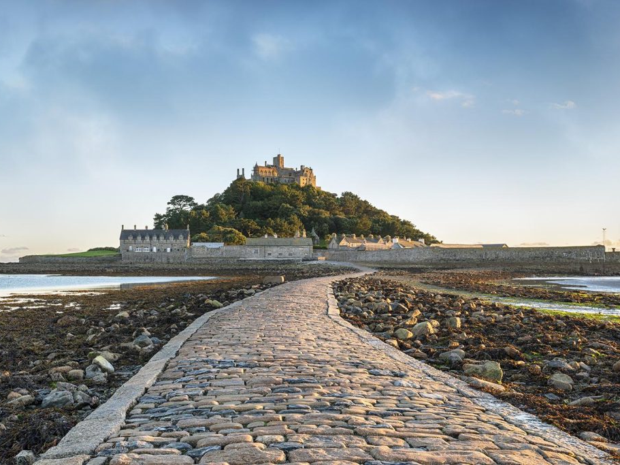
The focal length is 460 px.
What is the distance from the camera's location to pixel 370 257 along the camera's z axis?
216ft

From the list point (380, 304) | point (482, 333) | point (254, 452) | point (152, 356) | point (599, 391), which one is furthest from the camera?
point (380, 304)

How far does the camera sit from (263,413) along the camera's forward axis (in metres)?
4.37

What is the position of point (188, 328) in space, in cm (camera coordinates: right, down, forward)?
(-262, 207, 1005)

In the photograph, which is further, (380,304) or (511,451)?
(380,304)

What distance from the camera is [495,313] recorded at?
13.5 meters

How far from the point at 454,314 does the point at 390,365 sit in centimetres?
677

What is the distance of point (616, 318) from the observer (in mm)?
13566

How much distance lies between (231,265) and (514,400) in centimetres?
6261

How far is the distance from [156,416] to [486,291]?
820 inches

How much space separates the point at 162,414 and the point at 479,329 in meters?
8.37

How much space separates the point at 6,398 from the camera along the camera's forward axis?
5956mm

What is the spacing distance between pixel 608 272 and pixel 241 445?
4944cm

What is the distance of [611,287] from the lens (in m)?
27.3

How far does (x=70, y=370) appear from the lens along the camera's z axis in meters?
7.30

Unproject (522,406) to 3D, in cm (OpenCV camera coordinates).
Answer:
(240, 198, 522)

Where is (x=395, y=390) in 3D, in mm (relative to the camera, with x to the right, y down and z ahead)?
(998, 1839, 5385)

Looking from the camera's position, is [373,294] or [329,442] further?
[373,294]

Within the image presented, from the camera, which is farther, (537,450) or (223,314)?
(223,314)

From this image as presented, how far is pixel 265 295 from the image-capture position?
1687 centimetres

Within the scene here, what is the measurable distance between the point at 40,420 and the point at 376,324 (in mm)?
7460

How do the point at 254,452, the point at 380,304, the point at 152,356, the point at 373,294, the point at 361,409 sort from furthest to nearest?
the point at 373,294 > the point at 380,304 > the point at 152,356 > the point at 361,409 > the point at 254,452

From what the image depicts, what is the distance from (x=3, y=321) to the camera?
14300 millimetres
